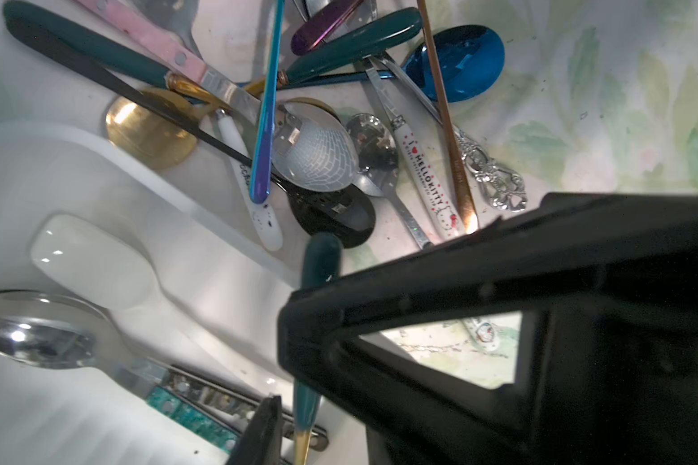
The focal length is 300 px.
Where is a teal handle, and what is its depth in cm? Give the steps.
Pixel: (394, 28)
Edges: (286, 76), (420, 17)
Span in the image = √((420 - 286)² + (76 - 17)²) = 146 px
Actual span ≈ 8.0 cm
Distance = focal length · actual span / span in the image = 300 · 8.0 / 146 = 16.4 cm
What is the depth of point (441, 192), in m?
0.198
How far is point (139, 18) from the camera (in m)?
0.164
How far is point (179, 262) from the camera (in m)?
0.183
